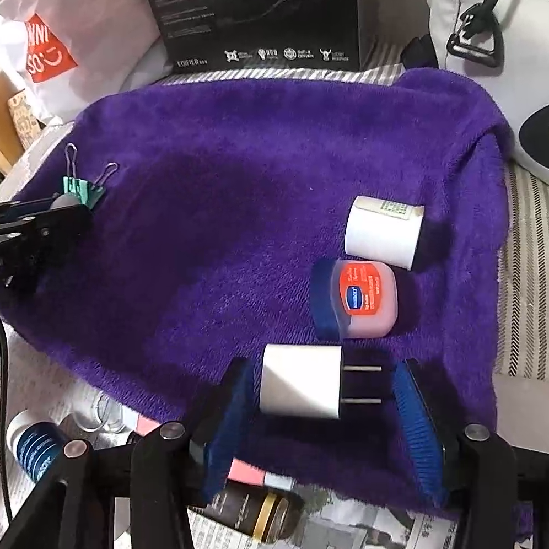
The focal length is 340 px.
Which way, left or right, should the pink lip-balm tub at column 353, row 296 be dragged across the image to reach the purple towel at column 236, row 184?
left

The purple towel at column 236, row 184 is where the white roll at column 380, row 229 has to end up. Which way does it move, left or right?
left

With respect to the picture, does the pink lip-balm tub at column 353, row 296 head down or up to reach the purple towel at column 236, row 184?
up

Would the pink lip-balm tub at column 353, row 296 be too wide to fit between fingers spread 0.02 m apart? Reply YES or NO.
YES

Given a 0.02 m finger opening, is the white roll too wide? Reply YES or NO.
YES

